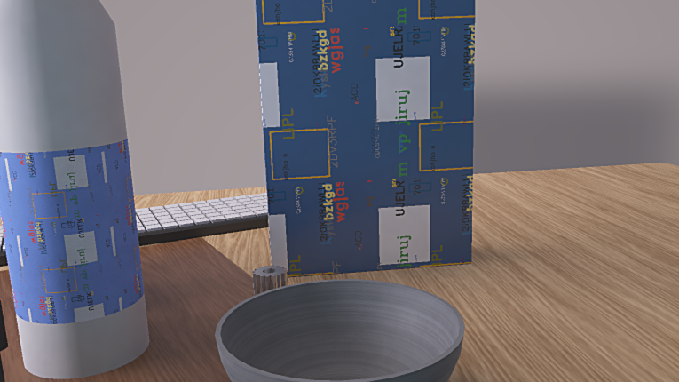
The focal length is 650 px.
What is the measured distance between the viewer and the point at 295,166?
0.595m

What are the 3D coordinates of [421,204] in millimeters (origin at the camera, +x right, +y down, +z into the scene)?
(78, 13, 619)

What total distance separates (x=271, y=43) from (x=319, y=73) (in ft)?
0.163

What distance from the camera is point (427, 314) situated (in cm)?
41.6

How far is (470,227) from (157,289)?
11.96 inches

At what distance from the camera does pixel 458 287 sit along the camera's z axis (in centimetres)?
57.8

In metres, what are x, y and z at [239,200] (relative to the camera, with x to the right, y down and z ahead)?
(-0.136, 0.013, 0.873)

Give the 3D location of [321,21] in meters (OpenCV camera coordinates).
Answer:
(-0.016, -0.149, 0.571)

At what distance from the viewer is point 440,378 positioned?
33.5 centimetres

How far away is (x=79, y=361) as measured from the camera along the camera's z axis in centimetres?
43.1

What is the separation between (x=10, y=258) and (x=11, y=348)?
96 mm

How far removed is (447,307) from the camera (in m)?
0.396

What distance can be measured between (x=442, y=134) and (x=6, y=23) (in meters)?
0.373

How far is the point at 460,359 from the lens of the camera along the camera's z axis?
0.445 metres

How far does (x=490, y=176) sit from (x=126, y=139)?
728 millimetres

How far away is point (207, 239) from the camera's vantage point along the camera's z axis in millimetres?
754

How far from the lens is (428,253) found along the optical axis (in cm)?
63.0
